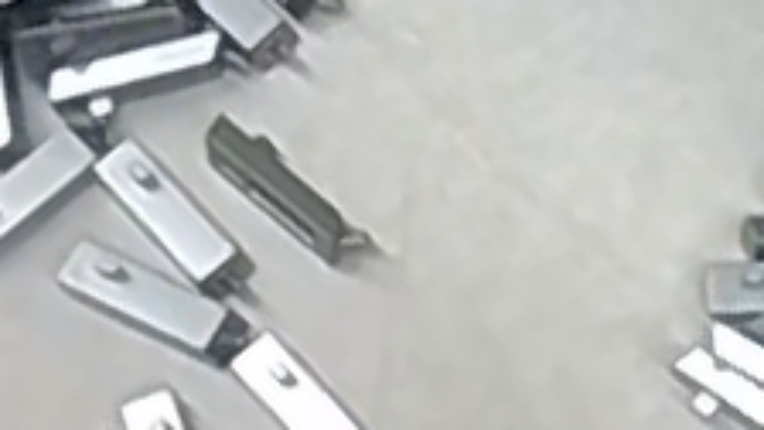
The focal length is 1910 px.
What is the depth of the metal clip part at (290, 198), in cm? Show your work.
Edges: (211, 123), (365, 254)
Real size ≈ 2.8 cm
Size in pixels = √((365 − 211)² + (254 − 123)²) = 202 px
Depth = focal length × real size ÷ size in pixels = 1910 × 2.8 ÷ 202 = 26.5 cm
